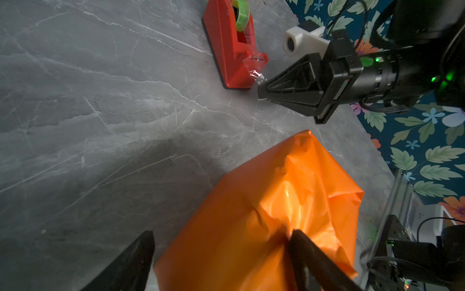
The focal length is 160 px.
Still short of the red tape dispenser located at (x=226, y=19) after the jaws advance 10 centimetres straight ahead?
yes
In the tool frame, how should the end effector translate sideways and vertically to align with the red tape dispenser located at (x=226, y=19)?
0.3 centimetres right, then 13.7 centimetres up
